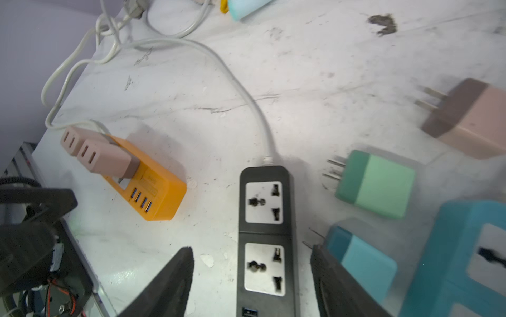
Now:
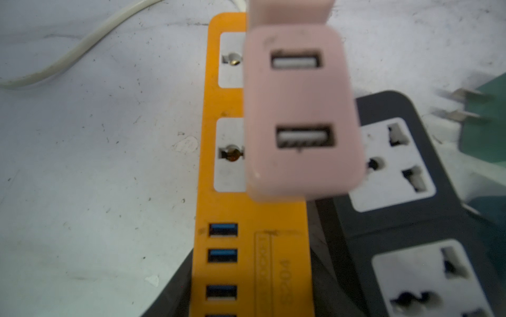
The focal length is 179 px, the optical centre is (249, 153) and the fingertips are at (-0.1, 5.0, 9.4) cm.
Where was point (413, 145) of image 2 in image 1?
[281, 196]
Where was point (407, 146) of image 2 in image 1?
[278, 197]
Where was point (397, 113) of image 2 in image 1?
[279, 178]
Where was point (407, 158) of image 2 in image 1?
[276, 203]
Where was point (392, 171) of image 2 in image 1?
[267, 207]
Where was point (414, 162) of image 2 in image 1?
[278, 206]
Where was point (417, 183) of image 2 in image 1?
[277, 216]
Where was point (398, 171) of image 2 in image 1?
[269, 208]
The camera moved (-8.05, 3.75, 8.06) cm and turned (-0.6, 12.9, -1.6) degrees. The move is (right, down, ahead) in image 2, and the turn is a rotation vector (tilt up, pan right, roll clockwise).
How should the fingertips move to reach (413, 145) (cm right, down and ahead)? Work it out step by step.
Same point in image 1: (281, 196)
Lens distortion: small
With the camera's turn undone = (281, 196) rotated by (0.6, -12.9, 1.6) degrees = (239, 194)
Parallax in x = 239 - 413 = -174 px
Pixels from centre = 239 - 249 = -10 px
Depth = (focal length * move right - pixels from centre * move ahead) / parallax = (179 * (-8.05) - (-10) * 8.06) / (-174) = (-1440.95 - (-80.6)) / (-174) = -1360.35 / (-174) = 7.8 cm
Right of the camera = (x - centre x) * depth / focal length = (413 - 249) * 7.8 / 179 = 7.1 cm
Down from the camera = (y - centre y) * depth / focal length = (145 - 153) * 7.8 / 179 = -0.3 cm
Offset = (right, down, depth) - fingertips = (7.1, -0.3, 7.8) - (-0.1, 5.0, 9.4) = (7.2, -5.3, -1.6) cm
Would closing now pinch that exact spot? no
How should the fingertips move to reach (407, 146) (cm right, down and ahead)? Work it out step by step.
Same point in image 1: (278, 197)
Lens distortion: small
With the camera's turn undone = (278, 197) rotated by (0.6, -12.9, 1.6) degrees = (236, 195)
Parallax in x = 236 - 407 = -171 px
Pixels from centre = 236 - 249 = -13 px
Depth = (focal length * move right - pixels from centre * move ahead) / parallax = (179 * (-8.05) - (-13) * 8.06) / (-171) = (-1440.95 - (-104.78)) / (-171) = -1336.17 / (-171) = 7.8 cm
Right of the camera = (x - centre x) * depth / focal length = (407 - 249) * 7.8 / 179 = 6.9 cm
Down from the camera = (y - centre y) * depth / focal length = (146 - 153) * 7.8 / 179 = -0.3 cm
Offset = (right, down, depth) - fingertips = (6.9, -0.3, 7.8) - (-0.1, 5.0, 9.4) = (7.0, -5.3, -1.6) cm
Would closing now pinch that exact spot? no
